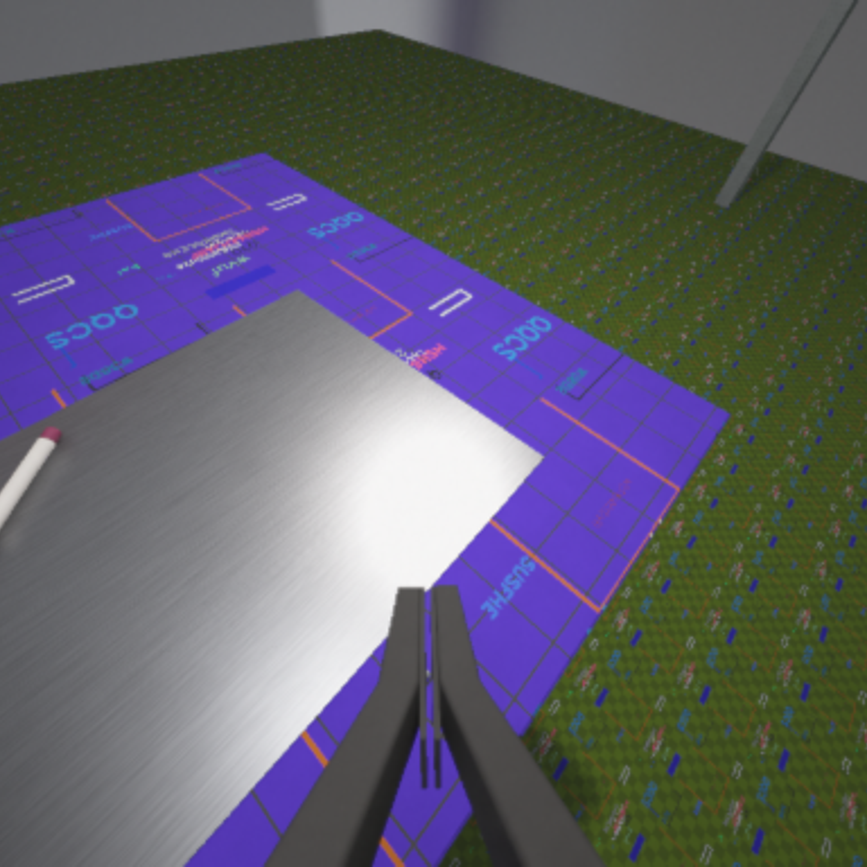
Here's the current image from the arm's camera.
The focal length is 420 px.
The fingertips would draw level with the marker after a forward move of 205 mm.
To line up with the marker, the gripper must shift left.
Horizontally, point (294,536) is offset from the gripper to the left.
Out of point (141,597) and point (328,563), the TCP is closer to point (328,563).
